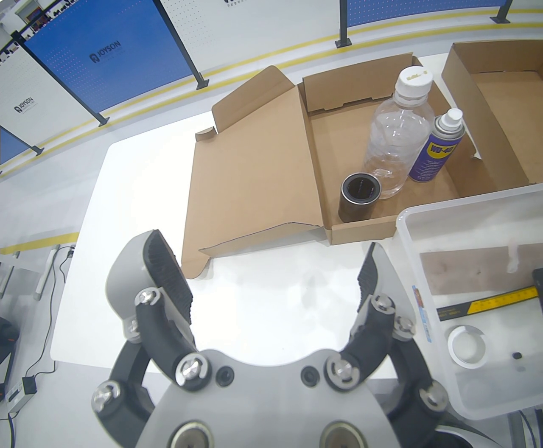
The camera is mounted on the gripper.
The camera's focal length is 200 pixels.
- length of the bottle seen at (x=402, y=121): 12.6 cm.
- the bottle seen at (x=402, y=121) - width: 6.2 cm.
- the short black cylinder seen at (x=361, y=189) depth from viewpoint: 28.4 cm.
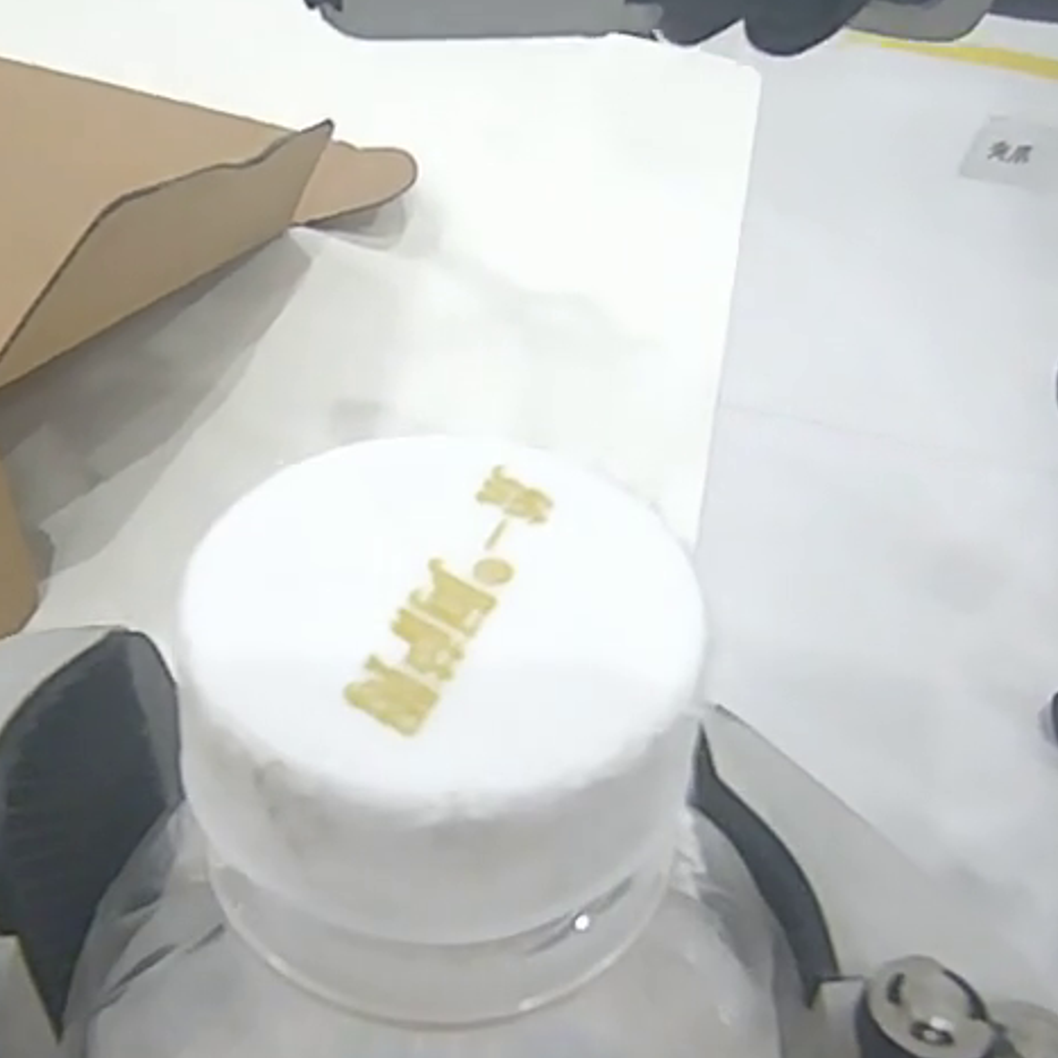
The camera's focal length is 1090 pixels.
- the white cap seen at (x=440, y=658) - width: 3.7 cm.
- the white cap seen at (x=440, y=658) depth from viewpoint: 7.8 cm.
